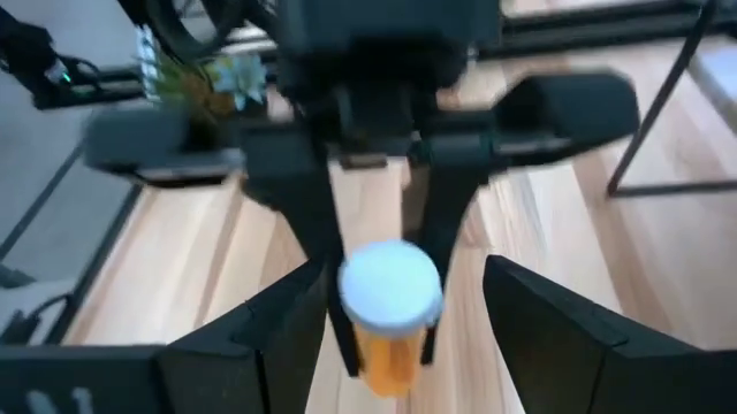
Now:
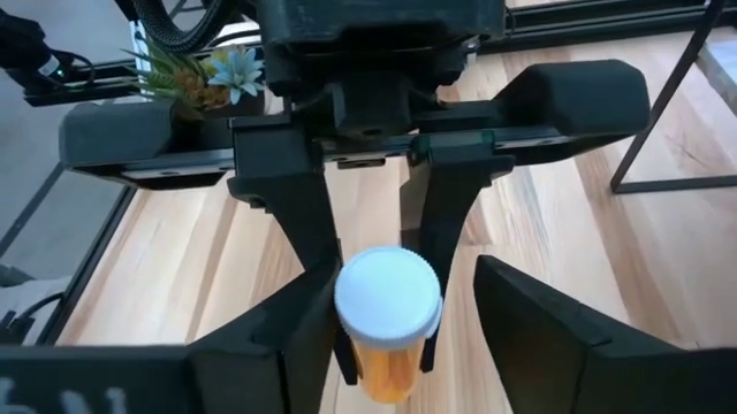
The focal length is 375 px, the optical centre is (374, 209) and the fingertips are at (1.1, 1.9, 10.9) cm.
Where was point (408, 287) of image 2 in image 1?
[409, 279]
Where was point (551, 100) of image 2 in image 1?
[545, 106]
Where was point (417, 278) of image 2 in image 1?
[417, 270]
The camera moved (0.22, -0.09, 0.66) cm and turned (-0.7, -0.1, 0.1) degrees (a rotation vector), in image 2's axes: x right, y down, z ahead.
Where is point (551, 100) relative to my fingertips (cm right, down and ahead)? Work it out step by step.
Same point in image 1: (545, 106)
Lens distortion: small
Corrected for the turn = (545, 106) rotated by (0.7, 0.1, -0.1) degrees = (546, 101)
Parallax in x = 546 - 551 = -5 px, too small to triangulate
Depth by eye ≈ 11.6 cm
Right of the camera = (x - centre x) * depth / focal length = (551 - 374) * 11.6 / 375 = 5.5 cm
Down from the camera = (y - centre y) * depth / focal length = (100 - 209) * 11.6 / 375 = -3.4 cm
From the fingertips = (right, down, depth) - fingertips = (5.5, -3.4, 11.6) - (1.1, 1.9, 10.9) = (4.4, -5.3, 0.7) cm
Is that point where the fingertips would close? no
